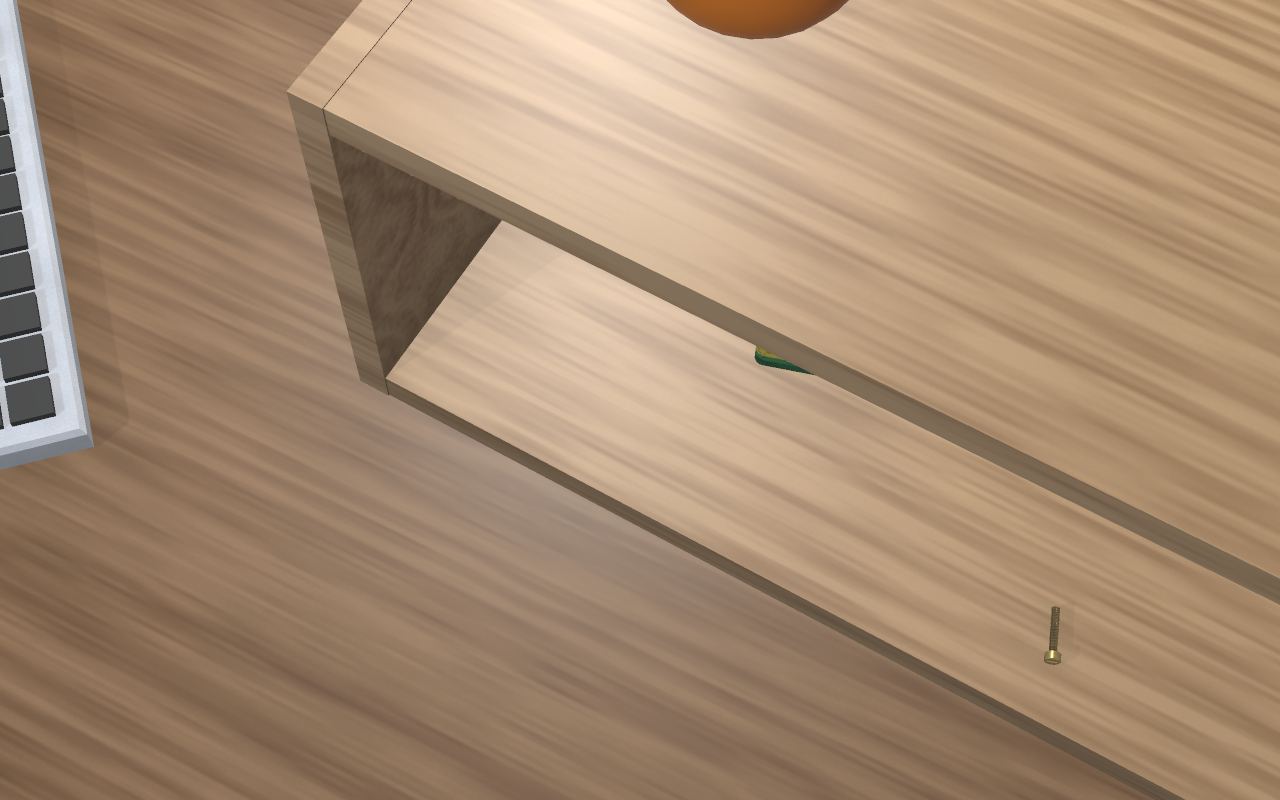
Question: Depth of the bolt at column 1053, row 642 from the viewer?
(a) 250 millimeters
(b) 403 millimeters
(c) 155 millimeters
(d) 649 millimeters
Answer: d

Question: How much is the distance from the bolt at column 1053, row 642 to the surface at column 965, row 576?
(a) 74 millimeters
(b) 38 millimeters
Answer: b

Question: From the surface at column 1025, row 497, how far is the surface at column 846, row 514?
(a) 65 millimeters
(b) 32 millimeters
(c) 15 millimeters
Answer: a

